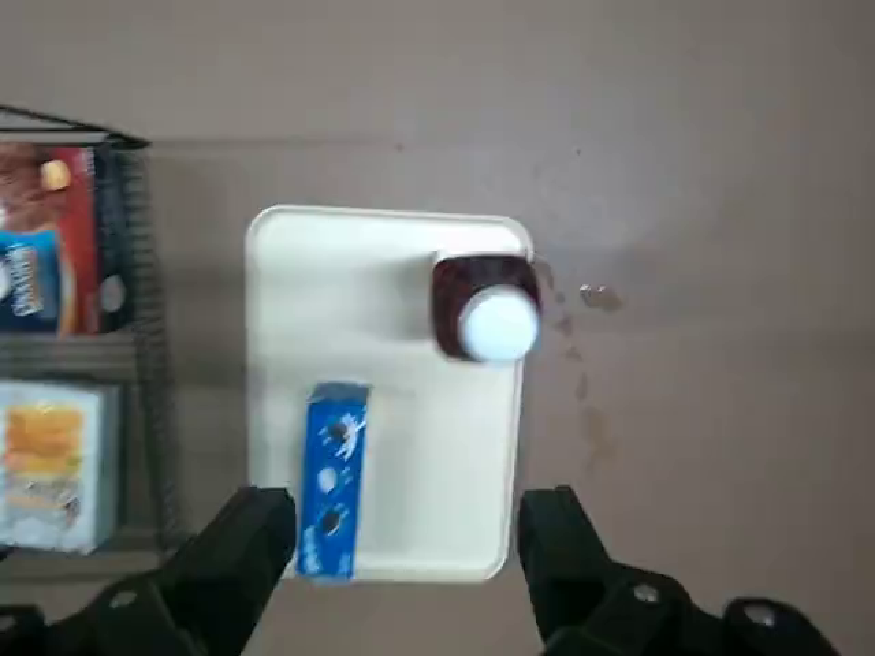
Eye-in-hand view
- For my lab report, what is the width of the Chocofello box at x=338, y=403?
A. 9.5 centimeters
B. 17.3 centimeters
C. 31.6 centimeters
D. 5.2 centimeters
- D
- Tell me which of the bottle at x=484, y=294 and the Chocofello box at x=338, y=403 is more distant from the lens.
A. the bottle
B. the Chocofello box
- B
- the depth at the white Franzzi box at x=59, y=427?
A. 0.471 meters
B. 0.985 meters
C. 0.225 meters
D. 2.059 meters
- A
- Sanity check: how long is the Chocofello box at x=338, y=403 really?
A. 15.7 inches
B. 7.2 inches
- B
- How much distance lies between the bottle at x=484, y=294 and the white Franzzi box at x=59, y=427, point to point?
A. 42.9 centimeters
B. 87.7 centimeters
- A
